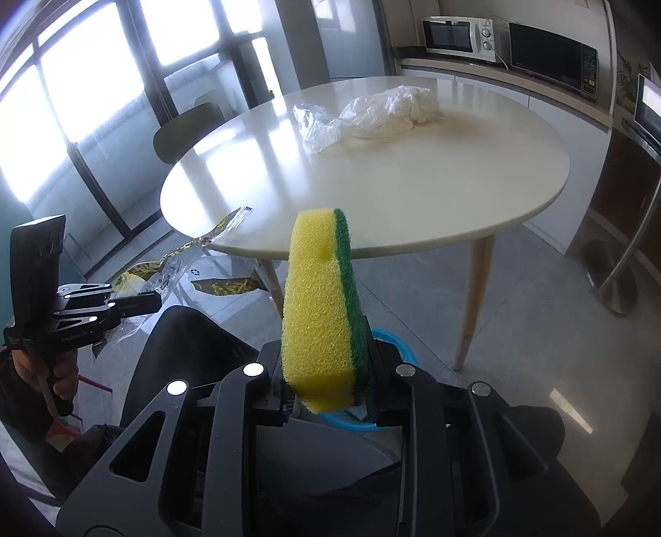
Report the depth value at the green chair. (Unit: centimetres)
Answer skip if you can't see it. 122.7 cm from the camera.
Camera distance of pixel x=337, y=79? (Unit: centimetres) Roughly 128.2 cm from the viewpoint.
